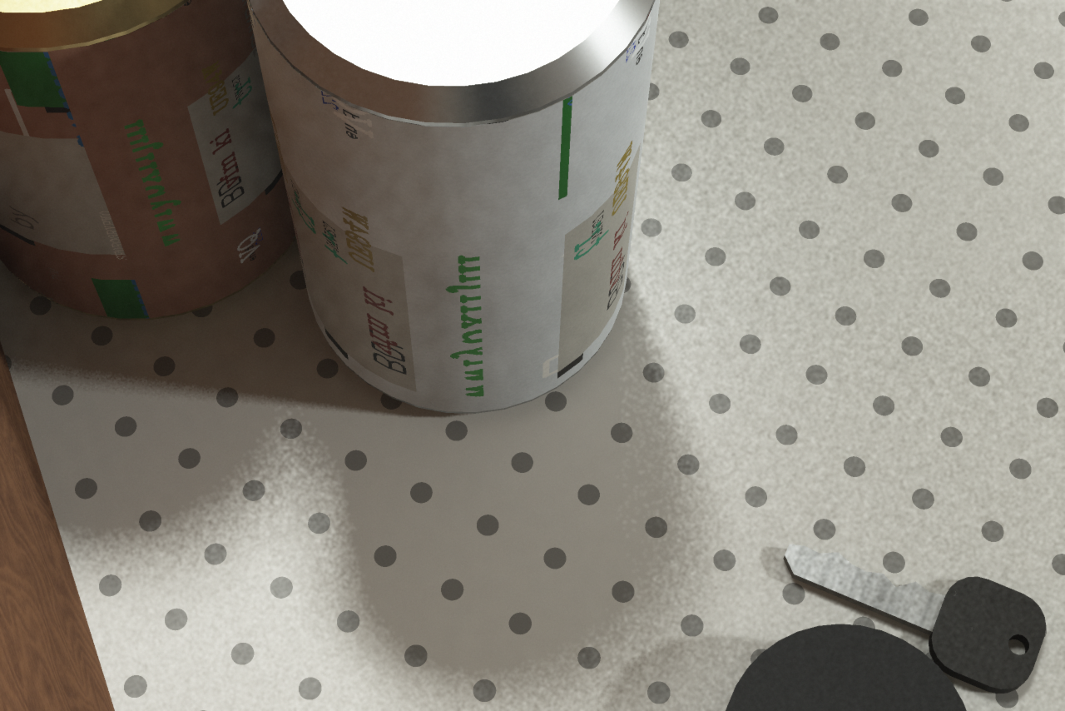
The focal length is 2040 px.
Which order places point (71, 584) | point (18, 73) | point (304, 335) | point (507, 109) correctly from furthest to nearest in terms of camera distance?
point (304, 335) > point (71, 584) > point (18, 73) > point (507, 109)

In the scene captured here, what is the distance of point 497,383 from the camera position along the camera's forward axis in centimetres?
39.6

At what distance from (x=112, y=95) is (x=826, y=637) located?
0.531 ft

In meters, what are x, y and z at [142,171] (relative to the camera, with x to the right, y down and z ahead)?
(-0.069, -0.033, 0.363)

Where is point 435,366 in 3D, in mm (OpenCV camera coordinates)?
(-18, 2, 388)

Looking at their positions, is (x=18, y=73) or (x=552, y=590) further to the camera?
(x=552, y=590)

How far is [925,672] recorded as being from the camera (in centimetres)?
37.7

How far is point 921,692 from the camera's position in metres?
0.376

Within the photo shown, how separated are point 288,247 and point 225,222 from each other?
0.103 feet

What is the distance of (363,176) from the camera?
32.5 centimetres

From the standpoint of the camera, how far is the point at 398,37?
305 millimetres

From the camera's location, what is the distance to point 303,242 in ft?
1.244

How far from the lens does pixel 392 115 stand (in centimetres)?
30.4

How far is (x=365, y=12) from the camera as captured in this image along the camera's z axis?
0.307 meters

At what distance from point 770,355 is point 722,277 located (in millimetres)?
20

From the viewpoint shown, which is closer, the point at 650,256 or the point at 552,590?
the point at 552,590

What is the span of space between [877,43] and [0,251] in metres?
0.193

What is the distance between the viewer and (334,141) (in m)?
0.320

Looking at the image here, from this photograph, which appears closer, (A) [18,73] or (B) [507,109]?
(B) [507,109]

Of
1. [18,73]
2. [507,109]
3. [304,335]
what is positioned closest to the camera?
[507,109]

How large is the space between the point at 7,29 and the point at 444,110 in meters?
0.073

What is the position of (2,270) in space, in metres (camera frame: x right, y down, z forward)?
(-0.110, -0.018, 0.425)

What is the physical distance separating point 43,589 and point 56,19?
9.4cm
